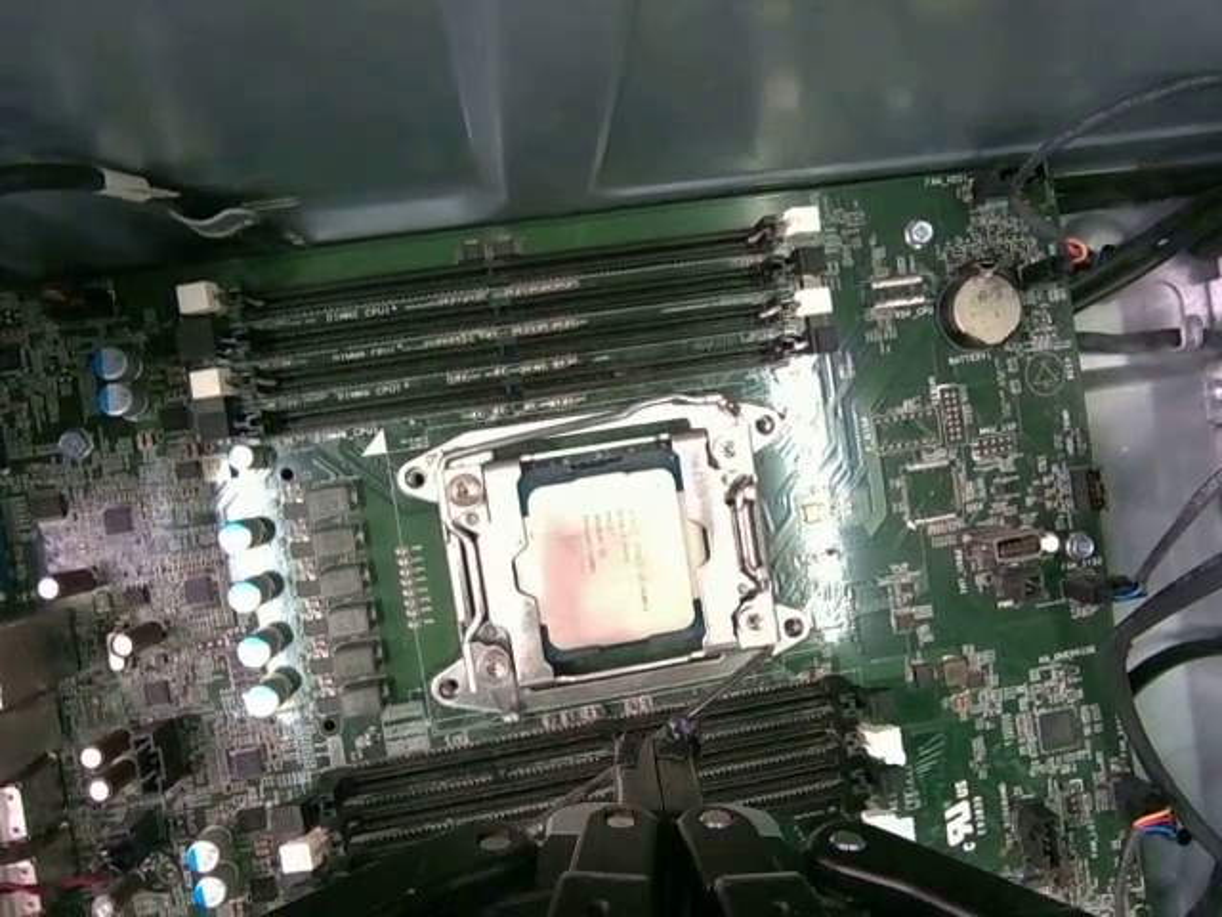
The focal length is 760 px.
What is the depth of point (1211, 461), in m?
0.239
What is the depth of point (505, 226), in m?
0.202
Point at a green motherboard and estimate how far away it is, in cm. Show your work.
Position in the image: (871, 319)
Opposite edges: (74, 621), (1098, 537)
Apparent span = sqrt((1098 - 74)^2 + (621 - 537)^2) = 1027 px
True span: about 28.2 cm
Depth = focal length * true span / apparent span = 760 * 28.2 / 1027 = 20.9 cm
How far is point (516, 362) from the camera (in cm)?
20.0
